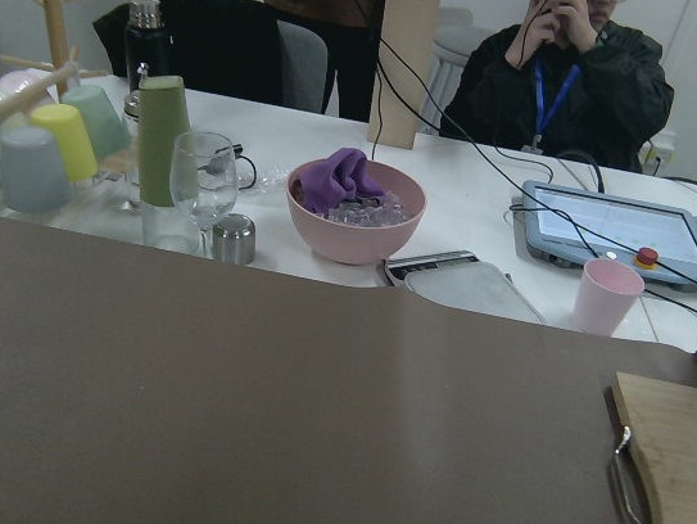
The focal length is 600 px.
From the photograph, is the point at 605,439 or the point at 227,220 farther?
the point at 227,220

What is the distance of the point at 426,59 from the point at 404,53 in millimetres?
43

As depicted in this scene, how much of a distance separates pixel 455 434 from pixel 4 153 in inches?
22.80

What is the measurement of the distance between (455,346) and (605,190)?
71.8 centimetres

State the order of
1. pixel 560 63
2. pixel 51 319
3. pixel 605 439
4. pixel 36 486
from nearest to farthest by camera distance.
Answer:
pixel 36 486
pixel 605 439
pixel 51 319
pixel 560 63

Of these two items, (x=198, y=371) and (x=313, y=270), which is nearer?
(x=198, y=371)

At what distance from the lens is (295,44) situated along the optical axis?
132.5 cm

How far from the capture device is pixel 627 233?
95.4 centimetres

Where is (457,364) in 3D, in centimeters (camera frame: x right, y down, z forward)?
(10.3, 9.6, 56.0)

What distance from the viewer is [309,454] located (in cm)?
46.4

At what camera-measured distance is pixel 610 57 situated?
1.16 m

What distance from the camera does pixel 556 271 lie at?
896 mm

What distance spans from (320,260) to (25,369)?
419 mm

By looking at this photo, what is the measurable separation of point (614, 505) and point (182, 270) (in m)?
0.45

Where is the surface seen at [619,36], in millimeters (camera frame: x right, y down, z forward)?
(631, -525, 1354)

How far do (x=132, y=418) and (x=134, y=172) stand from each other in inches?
18.65

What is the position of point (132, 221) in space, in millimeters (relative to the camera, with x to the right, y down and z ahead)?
(-307, -58, 864)

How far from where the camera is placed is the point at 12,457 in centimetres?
43.4

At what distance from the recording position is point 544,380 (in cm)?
55.6

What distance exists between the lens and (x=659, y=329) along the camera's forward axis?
2.664ft

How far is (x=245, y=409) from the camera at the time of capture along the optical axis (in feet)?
1.61

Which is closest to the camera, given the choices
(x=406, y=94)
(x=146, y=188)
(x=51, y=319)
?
(x=51, y=319)

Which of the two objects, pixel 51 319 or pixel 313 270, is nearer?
pixel 51 319
